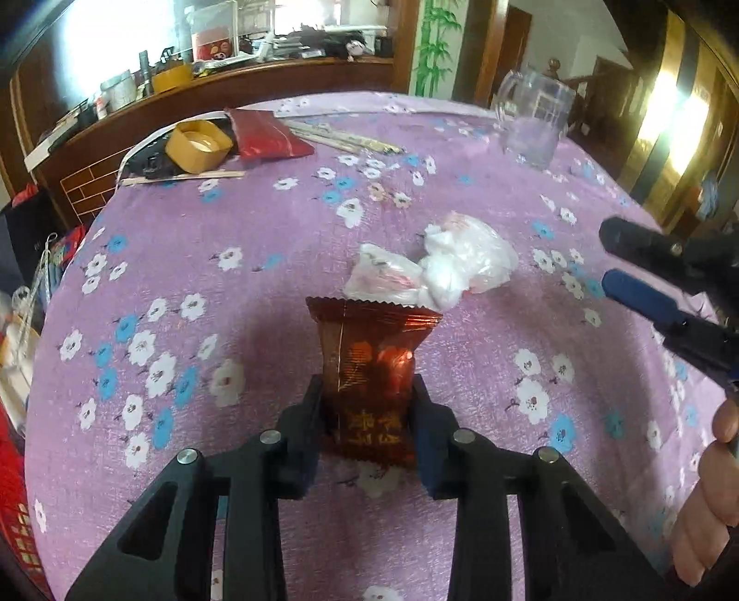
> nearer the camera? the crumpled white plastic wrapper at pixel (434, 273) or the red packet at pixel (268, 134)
The crumpled white plastic wrapper is closer to the camera.
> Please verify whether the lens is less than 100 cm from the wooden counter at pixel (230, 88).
Yes.
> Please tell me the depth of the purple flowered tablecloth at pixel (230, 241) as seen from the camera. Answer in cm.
Depth: 19.1 cm.
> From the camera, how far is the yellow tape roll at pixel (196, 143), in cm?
Its depth is about 22.7 cm.
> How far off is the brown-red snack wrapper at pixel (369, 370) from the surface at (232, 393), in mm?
Straight line: 77 mm.
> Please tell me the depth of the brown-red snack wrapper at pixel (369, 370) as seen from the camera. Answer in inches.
3.8 in.
